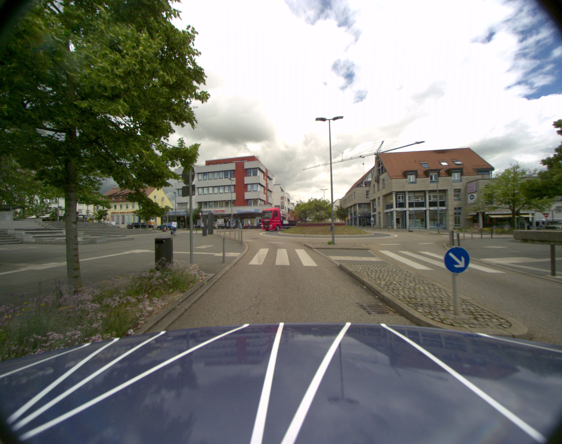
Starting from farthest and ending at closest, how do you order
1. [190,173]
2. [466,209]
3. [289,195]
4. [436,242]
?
[289,195], [466,209], [436,242], [190,173]

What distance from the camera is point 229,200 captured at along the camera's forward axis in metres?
47.8

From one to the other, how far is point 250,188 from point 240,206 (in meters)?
5.81

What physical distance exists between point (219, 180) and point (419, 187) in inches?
1664

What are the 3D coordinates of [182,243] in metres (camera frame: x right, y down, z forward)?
(-7.60, 1.45, 15.06)

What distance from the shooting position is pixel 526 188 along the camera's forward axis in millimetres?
18939

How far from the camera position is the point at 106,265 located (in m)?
7.38

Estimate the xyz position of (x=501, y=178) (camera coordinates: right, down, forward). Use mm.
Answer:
(31232, -6470, 28102)

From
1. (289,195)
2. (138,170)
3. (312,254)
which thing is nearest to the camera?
(138,170)

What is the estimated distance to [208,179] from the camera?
48993 millimetres

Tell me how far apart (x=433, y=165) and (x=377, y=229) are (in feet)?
54.9

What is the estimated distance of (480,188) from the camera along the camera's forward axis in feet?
107

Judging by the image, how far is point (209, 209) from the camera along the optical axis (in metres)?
45.1

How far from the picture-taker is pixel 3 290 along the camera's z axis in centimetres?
469

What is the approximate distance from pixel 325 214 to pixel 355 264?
18674 mm

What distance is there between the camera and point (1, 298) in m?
4.24

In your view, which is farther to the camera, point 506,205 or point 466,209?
point 466,209

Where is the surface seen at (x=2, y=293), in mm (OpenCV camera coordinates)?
(-6469, 1592, 4564)

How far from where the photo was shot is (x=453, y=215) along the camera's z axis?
35345 millimetres

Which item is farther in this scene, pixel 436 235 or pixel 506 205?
pixel 506 205

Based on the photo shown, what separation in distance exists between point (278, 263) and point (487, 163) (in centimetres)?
5045

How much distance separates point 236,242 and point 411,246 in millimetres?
12693

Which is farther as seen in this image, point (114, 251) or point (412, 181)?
point (412, 181)
